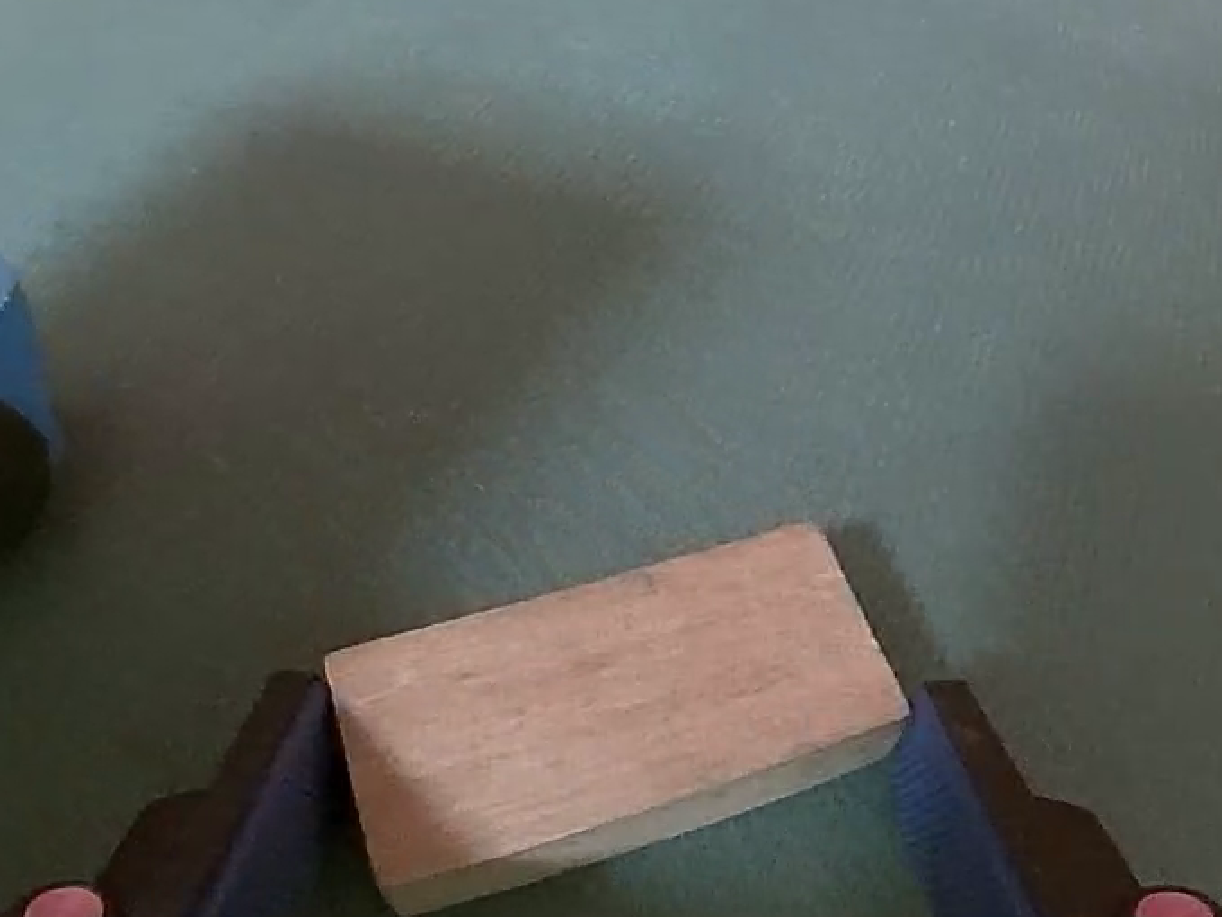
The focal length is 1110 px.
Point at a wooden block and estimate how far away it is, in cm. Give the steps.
Position in the image: (575, 727)
Edges: (354, 789), (875, 643)
Size in the image = √((875 - 354)² + (789 - 643)²) = 541 px
True size ≈ 5.9 cm
Distance from the camera = focal length · true size / size in the image = 1110 · 5.9 / 541 = 12.1 cm
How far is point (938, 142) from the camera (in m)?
0.202
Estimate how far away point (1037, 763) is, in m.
0.125
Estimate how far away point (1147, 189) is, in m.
0.196
